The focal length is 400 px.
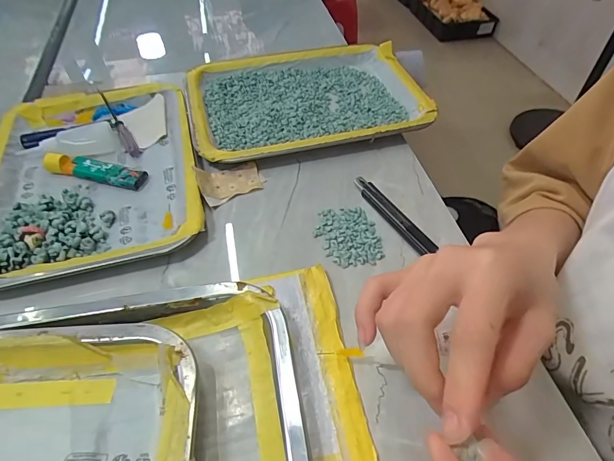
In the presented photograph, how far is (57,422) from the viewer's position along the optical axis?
0.233 meters

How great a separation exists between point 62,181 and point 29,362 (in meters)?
0.212

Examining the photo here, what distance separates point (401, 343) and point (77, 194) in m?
0.342

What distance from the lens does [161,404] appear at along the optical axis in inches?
9.32

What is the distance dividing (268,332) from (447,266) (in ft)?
0.430

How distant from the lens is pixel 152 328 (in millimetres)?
256

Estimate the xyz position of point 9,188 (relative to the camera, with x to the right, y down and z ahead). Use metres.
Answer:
(-0.290, -0.041, 0.392)

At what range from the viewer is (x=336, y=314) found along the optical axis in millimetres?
297

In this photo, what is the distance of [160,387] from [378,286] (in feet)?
0.475

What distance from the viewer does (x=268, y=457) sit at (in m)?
0.231

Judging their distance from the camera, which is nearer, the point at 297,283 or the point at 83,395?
the point at 83,395

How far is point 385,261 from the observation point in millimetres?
334

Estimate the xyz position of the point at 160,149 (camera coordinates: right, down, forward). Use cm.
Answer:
(-16.0, -8.9, 43.8)

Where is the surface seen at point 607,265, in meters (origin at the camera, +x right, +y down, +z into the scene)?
(0.184, 0.021, 0.245)

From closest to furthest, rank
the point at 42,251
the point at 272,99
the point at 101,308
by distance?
the point at 101,308 → the point at 42,251 → the point at 272,99

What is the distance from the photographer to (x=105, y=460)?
0.729ft

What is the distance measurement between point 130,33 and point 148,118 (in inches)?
61.70

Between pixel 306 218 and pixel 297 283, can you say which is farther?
pixel 306 218

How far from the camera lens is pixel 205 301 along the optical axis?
0.289 m

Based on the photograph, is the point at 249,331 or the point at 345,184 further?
the point at 345,184

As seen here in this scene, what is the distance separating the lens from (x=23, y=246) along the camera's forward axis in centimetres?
32.8

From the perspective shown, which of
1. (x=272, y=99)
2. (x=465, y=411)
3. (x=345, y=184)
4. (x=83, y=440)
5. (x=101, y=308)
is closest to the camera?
(x=465, y=411)

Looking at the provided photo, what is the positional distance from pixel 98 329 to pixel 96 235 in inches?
4.64
